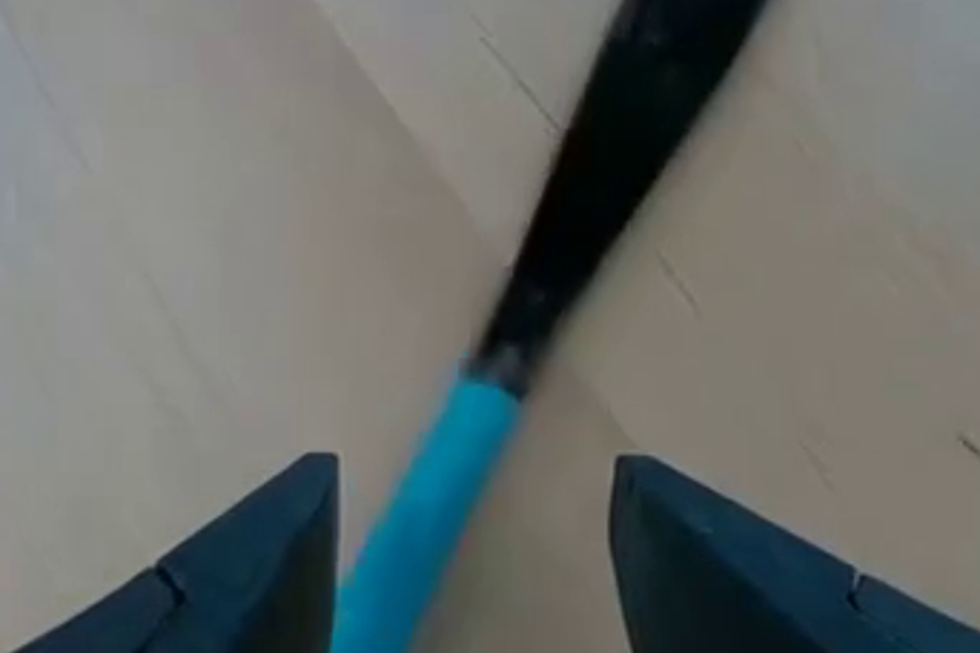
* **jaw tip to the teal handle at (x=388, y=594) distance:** 1 inch.
